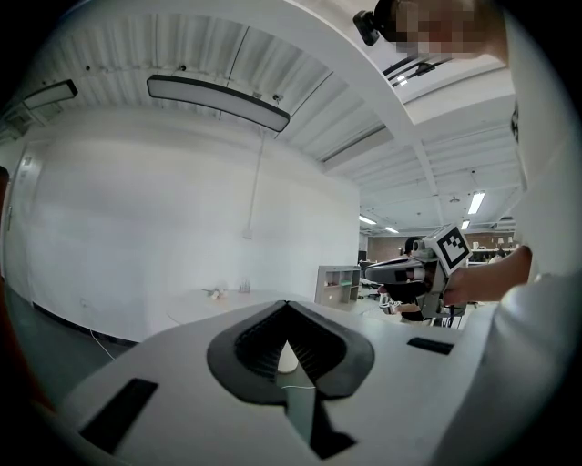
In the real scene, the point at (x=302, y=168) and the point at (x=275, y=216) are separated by 2.8ft, point to point.
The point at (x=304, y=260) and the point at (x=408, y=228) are 15.5ft apart.
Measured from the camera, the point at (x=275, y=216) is 5.2ft away.
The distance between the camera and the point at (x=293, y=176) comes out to 5.8ft.
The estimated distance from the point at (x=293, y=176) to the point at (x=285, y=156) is 1.0ft.
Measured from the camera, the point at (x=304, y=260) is 5.7ft away.
